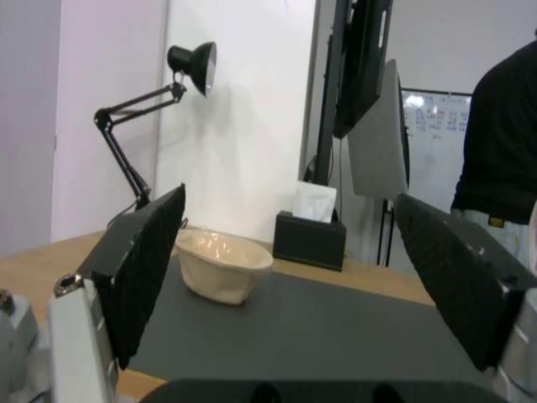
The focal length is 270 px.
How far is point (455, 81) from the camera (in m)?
2.639
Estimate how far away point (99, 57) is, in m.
1.009
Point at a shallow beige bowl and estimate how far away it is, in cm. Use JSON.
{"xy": [221, 265], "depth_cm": 43.4}
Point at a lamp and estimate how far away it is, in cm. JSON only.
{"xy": [198, 63], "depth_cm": 79.9}
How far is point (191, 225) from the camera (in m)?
1.008
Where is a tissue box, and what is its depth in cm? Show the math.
Position in the image: (305, 241)
Edge pixels: (274, 233), (344, 248)
Span in the image = √((344 - 274)² + (248 - 233)²) = 72 px
Real span ≈ 19.8 cm
Depth = focal length × real span / span in the image = 270 × 19.8 / 72 = 74.2 cm
